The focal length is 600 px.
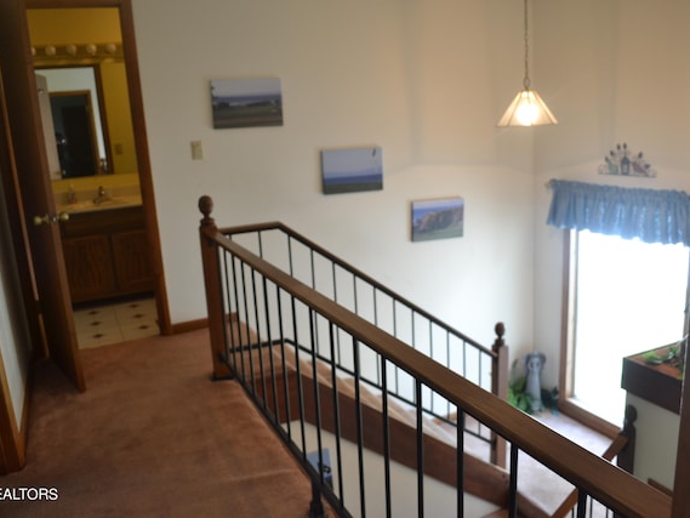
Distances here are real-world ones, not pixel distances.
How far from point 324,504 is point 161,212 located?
7.69 ft

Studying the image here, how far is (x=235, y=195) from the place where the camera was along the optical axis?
4.02 meters

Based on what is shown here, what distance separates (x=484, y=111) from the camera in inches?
190

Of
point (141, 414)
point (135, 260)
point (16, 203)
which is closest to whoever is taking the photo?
point (141, 414)

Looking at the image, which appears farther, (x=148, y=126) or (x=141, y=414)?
(x=148, y=126)

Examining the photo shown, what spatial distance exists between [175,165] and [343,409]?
6.35 ft

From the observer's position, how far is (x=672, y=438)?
322 cm

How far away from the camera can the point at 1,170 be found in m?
3.26

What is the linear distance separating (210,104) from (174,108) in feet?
0.76

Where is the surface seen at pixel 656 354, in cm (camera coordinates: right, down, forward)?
(179, 55, 348)

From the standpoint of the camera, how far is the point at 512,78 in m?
4.90

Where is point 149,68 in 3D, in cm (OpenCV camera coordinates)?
(-119, -116, 364)

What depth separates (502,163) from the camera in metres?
5.03

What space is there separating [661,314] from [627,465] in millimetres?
1752

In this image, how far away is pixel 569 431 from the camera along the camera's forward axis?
17.3 feet

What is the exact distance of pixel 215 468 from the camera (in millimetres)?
2296

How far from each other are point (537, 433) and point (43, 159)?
2.48m

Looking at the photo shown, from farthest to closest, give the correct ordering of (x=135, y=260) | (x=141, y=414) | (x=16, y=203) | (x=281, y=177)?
(x=135, y=260)
(x=281, y=177)
(x=16, y=203)
(x=141, y=414)

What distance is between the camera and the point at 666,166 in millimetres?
4261

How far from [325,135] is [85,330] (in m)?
2.23

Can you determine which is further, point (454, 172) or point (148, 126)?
point (454, 172)

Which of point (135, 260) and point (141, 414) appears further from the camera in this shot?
point (135, 260)

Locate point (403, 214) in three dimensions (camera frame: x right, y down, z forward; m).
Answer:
(0.45, -0.35, 4.67)
